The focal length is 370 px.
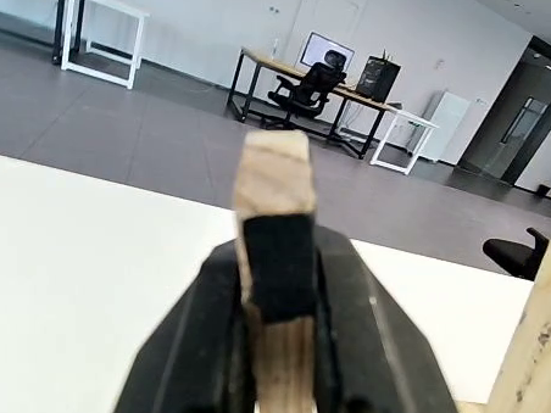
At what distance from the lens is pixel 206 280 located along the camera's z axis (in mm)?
68

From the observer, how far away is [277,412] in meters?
0.08

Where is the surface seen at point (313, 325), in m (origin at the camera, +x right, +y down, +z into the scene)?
(0.007, 0.022, 0.066)

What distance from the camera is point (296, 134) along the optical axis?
79 mm

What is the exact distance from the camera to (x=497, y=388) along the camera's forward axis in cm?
25.3

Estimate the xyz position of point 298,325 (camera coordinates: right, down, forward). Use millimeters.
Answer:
(4, 22, 67)

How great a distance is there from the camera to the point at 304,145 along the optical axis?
0.247 feet

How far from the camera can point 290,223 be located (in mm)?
60

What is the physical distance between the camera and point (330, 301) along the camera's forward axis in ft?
0.20

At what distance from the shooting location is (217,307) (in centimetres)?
6.2

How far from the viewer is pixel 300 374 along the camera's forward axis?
2.85 inches

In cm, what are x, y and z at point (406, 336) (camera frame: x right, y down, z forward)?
(2.1, 2.1, 6.0)
